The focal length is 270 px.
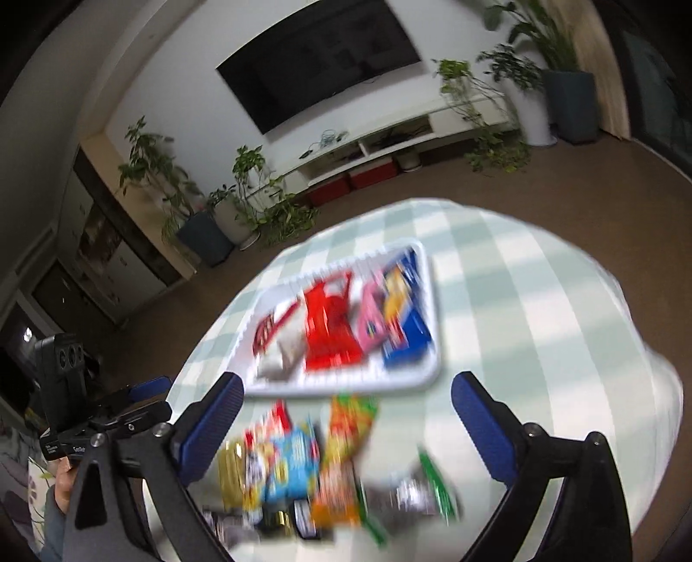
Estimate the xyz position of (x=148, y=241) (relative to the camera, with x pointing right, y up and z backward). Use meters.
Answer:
(-2.427, 0.684, -2.497)

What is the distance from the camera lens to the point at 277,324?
1.117ft

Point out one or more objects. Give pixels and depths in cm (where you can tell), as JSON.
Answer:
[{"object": "orange packet", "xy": [344, 455], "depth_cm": 19.7}, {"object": "wall-mounted screen", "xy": [320, 65]}]

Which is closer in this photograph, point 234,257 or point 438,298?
point 438,298

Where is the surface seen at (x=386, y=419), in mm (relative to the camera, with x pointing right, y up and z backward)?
(37, -115, -229)

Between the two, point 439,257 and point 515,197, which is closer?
point 439,257

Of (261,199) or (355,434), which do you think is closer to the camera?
(355,434)

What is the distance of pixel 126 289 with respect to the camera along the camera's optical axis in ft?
10.392

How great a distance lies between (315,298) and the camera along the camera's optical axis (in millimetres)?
319

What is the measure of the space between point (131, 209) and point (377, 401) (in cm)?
333.8

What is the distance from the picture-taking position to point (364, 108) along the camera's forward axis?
1.648 meters

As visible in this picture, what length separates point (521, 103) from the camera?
1.080m

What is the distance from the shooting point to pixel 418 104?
1556 millimetres

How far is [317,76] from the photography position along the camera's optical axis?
145.3 centimetres

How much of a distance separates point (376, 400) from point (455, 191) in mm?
1432

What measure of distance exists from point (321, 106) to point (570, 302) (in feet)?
7.021

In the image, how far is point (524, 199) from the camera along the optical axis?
1.026 metres

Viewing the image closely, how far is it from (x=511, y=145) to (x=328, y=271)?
1773 mm
